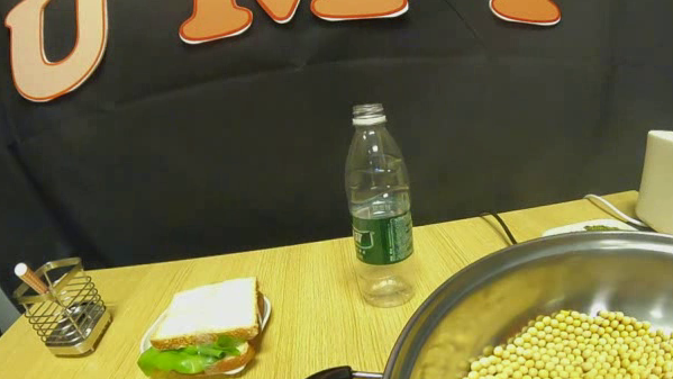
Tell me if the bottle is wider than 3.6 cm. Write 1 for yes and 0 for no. 1
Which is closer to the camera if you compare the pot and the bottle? the pot
